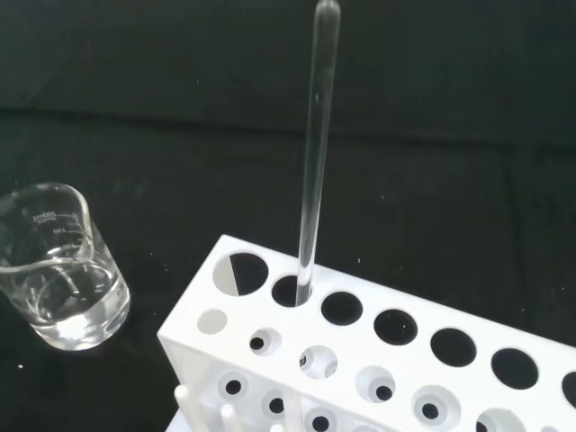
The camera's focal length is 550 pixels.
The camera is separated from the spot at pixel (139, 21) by 65 cm.
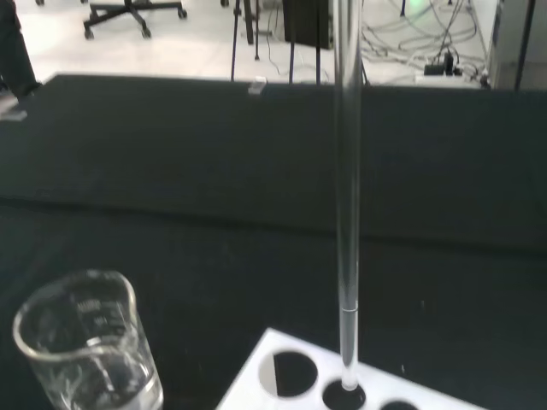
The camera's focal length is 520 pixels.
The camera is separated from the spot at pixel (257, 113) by 70 cm.
